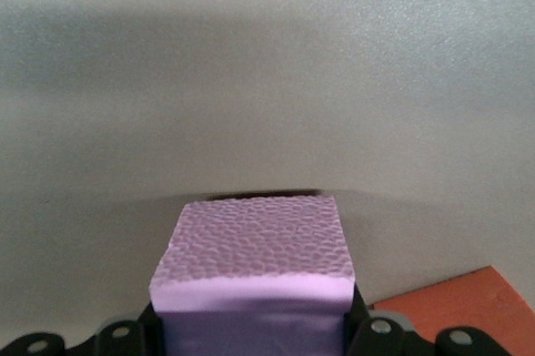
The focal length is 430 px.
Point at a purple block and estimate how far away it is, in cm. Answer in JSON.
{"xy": [251, 287], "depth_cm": 11.8}
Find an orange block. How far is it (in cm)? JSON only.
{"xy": [478, 298], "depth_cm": 18.4}
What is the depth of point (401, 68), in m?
0.175
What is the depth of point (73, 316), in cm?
19.4
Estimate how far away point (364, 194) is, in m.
0.187
